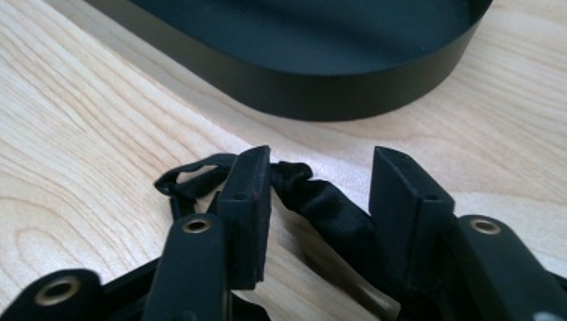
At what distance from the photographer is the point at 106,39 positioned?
17.9 cm

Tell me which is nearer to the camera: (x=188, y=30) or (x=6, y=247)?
(x=6, y=247)

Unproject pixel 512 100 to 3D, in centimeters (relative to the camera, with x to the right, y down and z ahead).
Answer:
(10.1, -2.6, 13.9)

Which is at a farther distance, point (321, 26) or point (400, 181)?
point (321, 26)

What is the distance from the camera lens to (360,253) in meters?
0.093

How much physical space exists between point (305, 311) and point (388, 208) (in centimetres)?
4.7

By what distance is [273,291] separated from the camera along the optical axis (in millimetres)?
110

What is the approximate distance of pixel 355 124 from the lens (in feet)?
0.459

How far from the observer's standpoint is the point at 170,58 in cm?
16.7

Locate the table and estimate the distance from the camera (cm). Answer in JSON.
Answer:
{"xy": [75, 154], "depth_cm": 14.4}

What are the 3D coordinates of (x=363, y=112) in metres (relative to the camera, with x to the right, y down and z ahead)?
(0.034, -0.020, 0.136)

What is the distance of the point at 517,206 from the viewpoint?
4.60 inches

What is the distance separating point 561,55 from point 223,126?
16.3 centimetres

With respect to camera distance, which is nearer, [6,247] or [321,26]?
[6,247]

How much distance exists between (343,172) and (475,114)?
0.064 meters

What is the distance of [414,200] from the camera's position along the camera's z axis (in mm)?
72

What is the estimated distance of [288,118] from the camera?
14.4 centimetres

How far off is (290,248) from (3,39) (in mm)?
198
